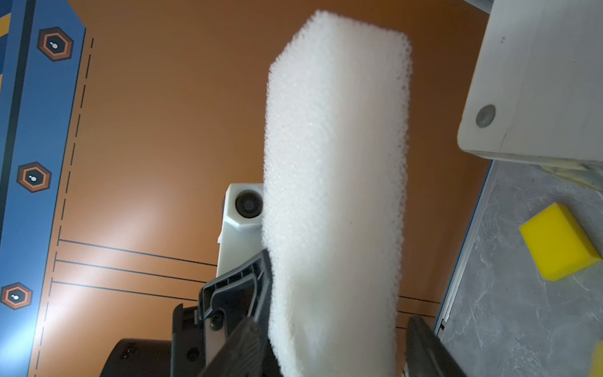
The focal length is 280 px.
<question>Depth to point <196, 56>, please. Reply in plain English.</question>
<answer>About 0.479 m.</answer>
<question>Would point <11, 47> be farther from the viewpoint than point <334, 27>? (yes/no)</question>
<answer>yes</answer>
<question>So how far away from us is point <36, 173> in this picture? Reply in plain English.</question>
<answer>About 0.496 m.</answer>
